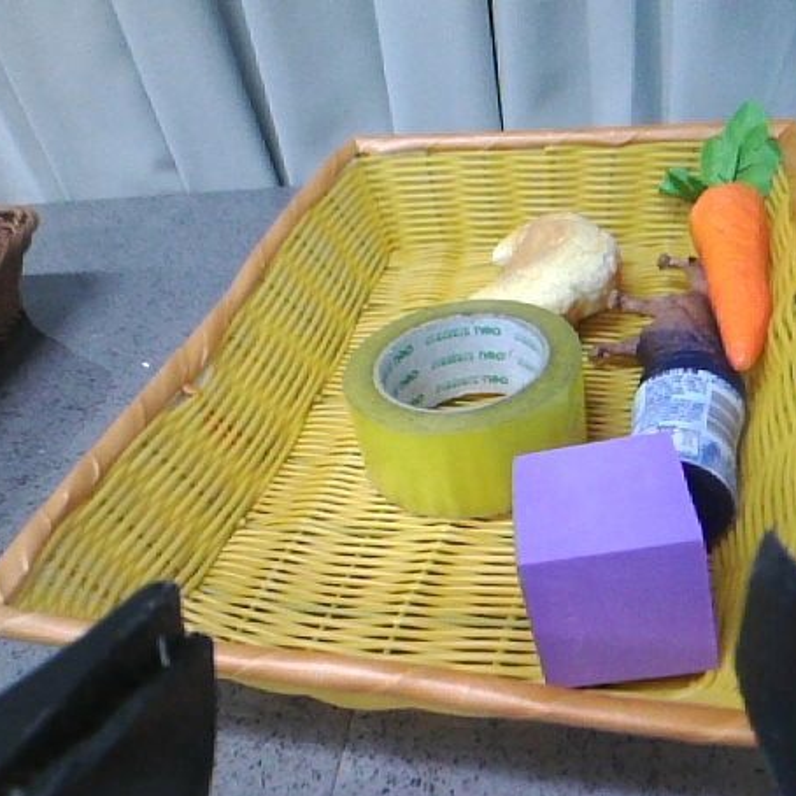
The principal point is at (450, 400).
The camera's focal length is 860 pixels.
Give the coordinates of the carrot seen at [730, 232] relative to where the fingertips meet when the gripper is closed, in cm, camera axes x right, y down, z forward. (13.7, -11.6, 31.7)
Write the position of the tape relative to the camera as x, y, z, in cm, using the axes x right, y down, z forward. (-0.5, 2.4, 36.2)
